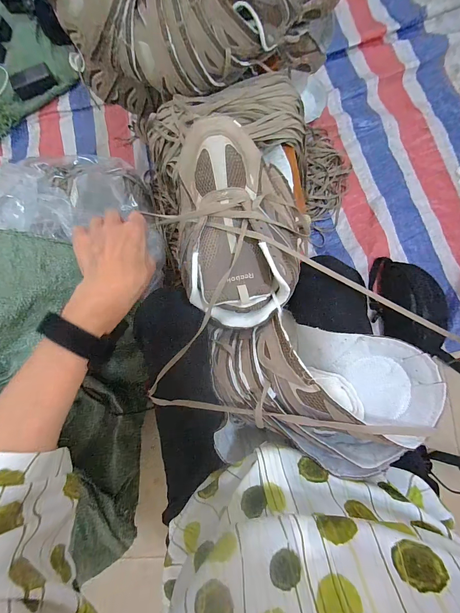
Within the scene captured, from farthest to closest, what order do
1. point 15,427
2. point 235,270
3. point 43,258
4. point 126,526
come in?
point 126,526 → point 43,258 → point 235,270 → point 15,427

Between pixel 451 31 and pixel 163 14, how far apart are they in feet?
2.95

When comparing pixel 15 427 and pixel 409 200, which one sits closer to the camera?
pixel 15 427

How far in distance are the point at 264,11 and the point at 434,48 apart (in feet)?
2.27

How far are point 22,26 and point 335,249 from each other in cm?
125.2

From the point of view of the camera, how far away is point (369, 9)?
2.706 feet

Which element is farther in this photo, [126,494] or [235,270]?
[126,494]

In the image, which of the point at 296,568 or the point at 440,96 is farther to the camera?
the point at 440,96

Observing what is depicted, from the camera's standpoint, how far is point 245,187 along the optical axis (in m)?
0.34

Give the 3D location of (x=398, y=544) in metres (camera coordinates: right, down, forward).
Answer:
(0.133, 0.189, 0.219)

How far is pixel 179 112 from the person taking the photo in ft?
1.56

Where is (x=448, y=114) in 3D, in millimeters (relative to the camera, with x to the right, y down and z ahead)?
(607, -534, 768)

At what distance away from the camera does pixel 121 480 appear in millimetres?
490

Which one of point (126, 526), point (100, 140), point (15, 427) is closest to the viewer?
point (15, 427)

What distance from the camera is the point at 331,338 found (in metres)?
0.33

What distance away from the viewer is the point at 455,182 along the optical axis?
75.0cm

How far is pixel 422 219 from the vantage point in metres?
0.77

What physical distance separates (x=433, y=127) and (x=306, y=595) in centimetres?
104.0

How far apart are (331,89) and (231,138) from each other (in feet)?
2.42

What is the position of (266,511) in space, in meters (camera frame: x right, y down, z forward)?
(0.038, 0.217, 0.293)

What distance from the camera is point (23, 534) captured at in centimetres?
19.2

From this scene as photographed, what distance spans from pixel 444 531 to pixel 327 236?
680mm

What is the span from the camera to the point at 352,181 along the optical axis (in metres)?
0.79
